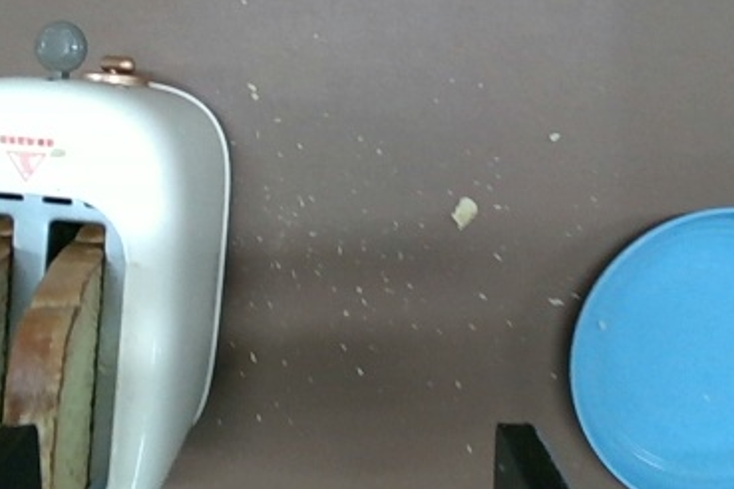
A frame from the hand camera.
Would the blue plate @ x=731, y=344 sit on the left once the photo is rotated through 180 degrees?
yes
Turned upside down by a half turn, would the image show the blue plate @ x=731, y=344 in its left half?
yes
